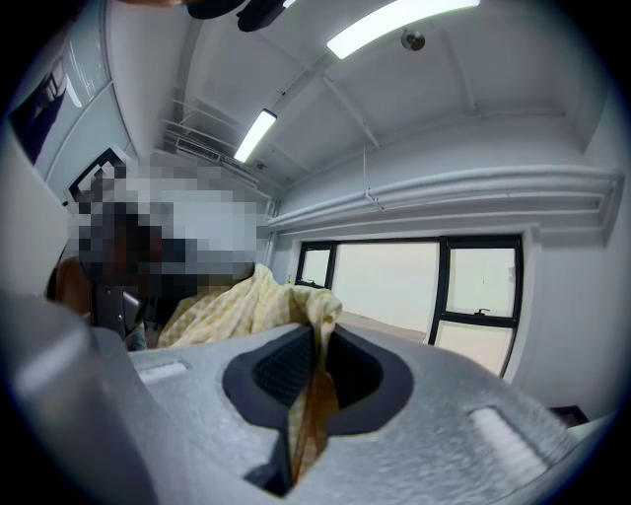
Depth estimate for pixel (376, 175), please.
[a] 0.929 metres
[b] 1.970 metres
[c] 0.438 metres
b
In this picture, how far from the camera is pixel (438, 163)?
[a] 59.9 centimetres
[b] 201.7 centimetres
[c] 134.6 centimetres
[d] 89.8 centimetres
c
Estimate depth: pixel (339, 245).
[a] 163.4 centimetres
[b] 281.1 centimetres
b
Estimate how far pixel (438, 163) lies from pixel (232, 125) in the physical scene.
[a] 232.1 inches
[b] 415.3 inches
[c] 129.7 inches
c
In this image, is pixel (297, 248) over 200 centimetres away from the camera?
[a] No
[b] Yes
b
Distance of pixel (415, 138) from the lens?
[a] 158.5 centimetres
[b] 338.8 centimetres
a
